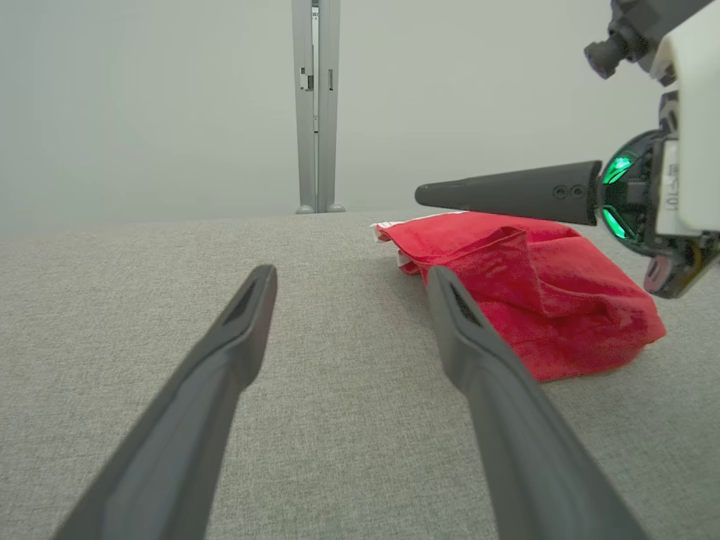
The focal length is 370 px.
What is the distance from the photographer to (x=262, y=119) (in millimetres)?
655

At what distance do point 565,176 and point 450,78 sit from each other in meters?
0.635

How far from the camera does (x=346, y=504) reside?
17.7 cm

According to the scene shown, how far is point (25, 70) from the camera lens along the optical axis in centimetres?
52.1

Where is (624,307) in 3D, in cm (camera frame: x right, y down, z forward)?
(16.7, 2.4, 23.5)

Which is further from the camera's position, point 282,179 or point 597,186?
point 282,179

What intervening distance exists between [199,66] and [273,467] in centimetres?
63.9

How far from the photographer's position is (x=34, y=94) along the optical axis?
1.779 ft

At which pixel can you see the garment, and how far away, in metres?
[559,300], 0.241 metres

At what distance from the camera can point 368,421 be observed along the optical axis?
211 mm

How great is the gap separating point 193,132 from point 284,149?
0.167 meters

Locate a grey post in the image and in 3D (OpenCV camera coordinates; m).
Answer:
(315, 106), at (-0.083, -0.307, 0.664)

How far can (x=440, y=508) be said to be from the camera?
17.9 centimetres

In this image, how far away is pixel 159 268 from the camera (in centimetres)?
32.0

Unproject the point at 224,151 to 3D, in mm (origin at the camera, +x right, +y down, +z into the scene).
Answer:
(-257, -227, 669)

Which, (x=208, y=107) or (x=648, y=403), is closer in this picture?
(x=648, y=403)

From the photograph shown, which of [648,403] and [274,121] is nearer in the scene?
[648,403]

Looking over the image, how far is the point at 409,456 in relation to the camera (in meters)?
0.197

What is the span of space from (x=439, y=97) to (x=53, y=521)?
0.774 metres
